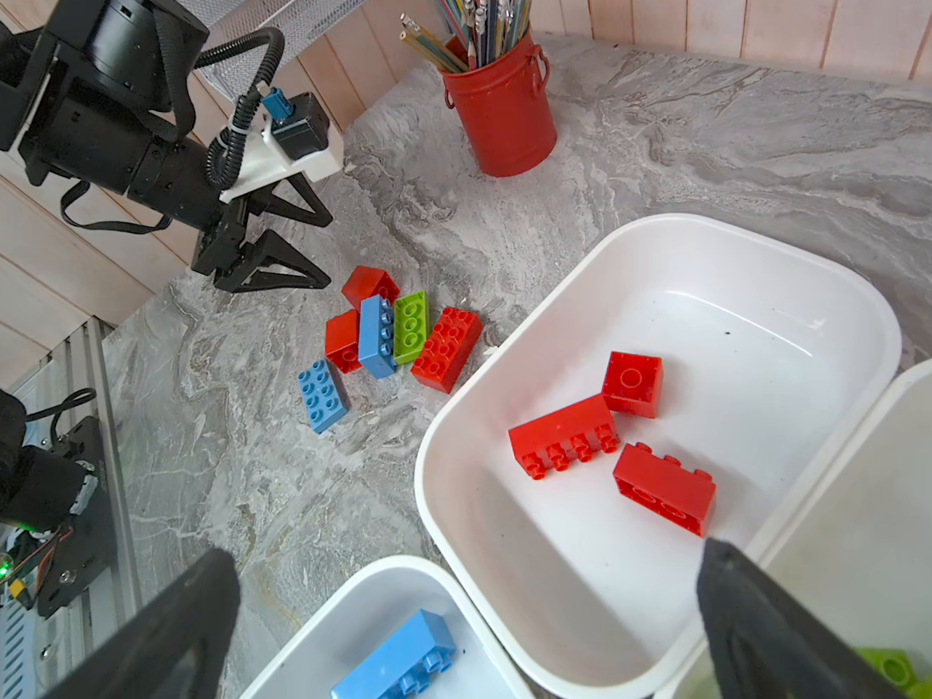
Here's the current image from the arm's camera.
First claim: the lime green brick at (411,308) is closer to the camera than the blue brick at (397,670). Second claim: the blue brick at (397,670) is closer to the camera than the lime green brick at (411,308). Which should be accepted, the first claim or the second claim?
The second claim.

Pulled directly away from the camera, would the lime green brick at (411,308) lead the way ahead of the blue brick at (397,670)?
Yes.

